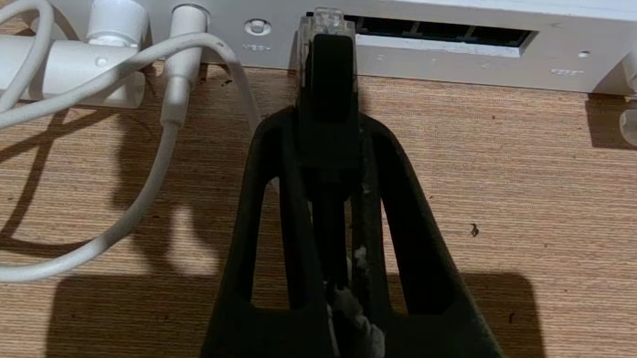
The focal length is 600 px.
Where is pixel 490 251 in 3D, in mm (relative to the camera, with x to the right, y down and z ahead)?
(42, 18, 152)

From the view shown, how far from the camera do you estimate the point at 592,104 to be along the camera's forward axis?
0.17 meters

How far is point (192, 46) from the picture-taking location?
12.7 cm

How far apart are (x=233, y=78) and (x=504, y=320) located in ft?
0.29

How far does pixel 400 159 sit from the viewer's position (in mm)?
111

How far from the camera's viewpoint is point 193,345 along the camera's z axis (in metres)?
0.13

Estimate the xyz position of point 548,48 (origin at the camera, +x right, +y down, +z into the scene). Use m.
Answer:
(0.056, -0.032, 0.148)

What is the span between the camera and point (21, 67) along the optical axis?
114mm

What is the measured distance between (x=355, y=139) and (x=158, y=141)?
0.06 m

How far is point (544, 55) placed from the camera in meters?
0.15

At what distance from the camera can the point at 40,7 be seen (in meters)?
0.13

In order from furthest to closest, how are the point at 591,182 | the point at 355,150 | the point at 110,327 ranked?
the point at 591,182, the point at 110,327, the point at 355,150

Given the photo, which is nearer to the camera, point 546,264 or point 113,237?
point 113,237

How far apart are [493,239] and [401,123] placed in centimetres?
3.8

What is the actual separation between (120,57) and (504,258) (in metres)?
0.10

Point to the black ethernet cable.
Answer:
(330, 86)

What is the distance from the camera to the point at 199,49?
132 millimetres

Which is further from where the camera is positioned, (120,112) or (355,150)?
(120,112)
